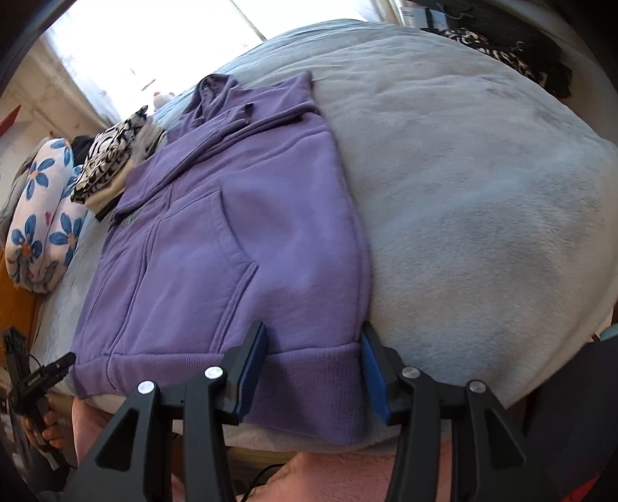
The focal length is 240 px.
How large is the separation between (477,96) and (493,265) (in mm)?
270

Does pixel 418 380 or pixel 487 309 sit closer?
pixel 418 380

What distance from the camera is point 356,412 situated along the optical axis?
9.5cm

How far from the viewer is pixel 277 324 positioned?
0.125m

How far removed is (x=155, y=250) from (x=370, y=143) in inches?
10.65

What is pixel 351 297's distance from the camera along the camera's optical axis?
0.121m

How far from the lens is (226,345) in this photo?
0.130 meters

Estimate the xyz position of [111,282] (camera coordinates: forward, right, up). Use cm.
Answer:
(25.7, -29.5, -2.5)

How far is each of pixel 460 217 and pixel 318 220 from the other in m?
0.100

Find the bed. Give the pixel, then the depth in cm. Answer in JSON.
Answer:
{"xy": [482, 194], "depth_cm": 13.5}

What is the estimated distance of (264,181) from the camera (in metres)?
0.219

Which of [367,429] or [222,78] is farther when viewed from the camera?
[222,78]

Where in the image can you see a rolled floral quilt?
(42, 216)

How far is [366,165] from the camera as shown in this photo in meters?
0.195

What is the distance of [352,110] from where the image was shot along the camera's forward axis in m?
0.251

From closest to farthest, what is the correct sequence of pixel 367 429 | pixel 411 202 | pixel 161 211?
pixel 367 429, pixel 411 202, pixel 161 211

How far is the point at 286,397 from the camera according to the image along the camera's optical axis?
10.5 centimetres

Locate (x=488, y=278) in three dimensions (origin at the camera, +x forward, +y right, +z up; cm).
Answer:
(10.3, 9.8, -0.7)

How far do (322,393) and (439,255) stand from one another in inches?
4.01
